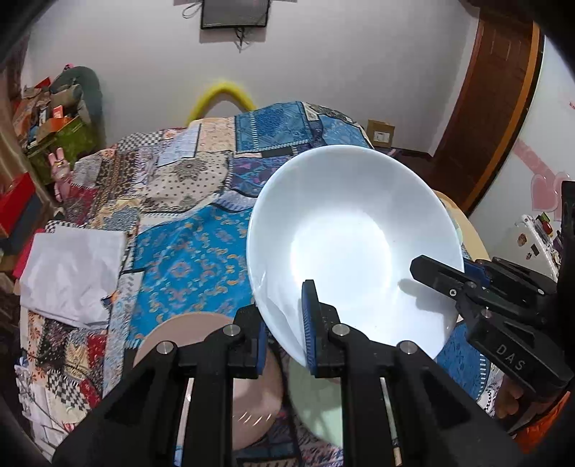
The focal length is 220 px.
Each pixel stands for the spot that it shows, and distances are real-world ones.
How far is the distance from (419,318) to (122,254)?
23.65 inches

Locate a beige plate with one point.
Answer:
[201, 334]

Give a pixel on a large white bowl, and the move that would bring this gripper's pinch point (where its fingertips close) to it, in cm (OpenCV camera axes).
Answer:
(354, 248), offset (4.7, -2.3, 2.2)

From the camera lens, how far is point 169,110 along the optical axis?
1.191 metres

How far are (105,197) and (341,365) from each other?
876mm

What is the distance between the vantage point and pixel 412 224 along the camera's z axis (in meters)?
0.151

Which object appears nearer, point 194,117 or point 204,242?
point 204,242

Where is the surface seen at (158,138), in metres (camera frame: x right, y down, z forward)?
(-0.538, -0.389, 0.741)

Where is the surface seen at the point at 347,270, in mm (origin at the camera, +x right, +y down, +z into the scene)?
(40, 26, 146)

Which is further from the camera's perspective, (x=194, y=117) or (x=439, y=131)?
(x=439, y=131)

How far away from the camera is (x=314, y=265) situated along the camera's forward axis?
142 mm

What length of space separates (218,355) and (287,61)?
1.604 m

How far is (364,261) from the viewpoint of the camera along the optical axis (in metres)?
0.151

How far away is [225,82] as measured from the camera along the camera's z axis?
1.169m

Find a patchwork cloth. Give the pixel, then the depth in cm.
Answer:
(187, 252), 32.9 cm

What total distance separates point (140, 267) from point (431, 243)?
41.1 centimetres

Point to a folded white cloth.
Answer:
[72,269]

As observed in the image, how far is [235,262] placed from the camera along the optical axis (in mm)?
331

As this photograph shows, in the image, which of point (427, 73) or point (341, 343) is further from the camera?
point (427, 73)

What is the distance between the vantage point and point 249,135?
70.8 centimetres

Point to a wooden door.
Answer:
[496,97]

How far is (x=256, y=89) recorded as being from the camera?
1268 mm
